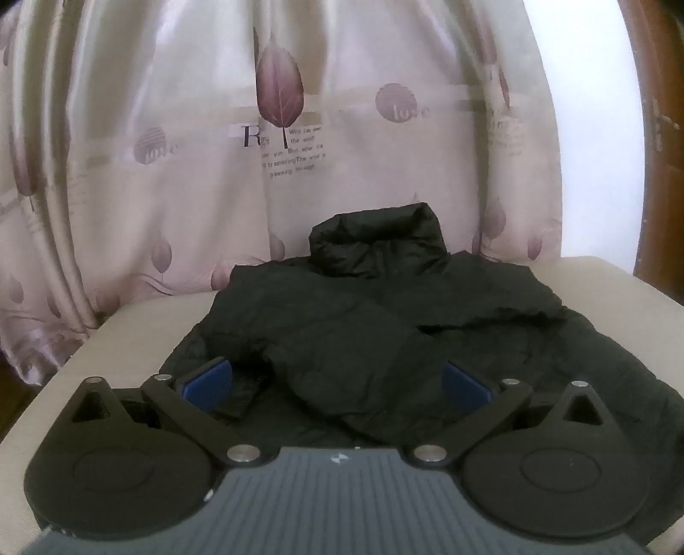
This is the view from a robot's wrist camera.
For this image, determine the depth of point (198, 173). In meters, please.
0.539m
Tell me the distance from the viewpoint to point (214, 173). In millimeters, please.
544mm
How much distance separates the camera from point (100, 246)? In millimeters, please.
513mm
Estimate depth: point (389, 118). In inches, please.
20.5in
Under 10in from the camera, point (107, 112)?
No
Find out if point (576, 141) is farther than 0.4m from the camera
Yes
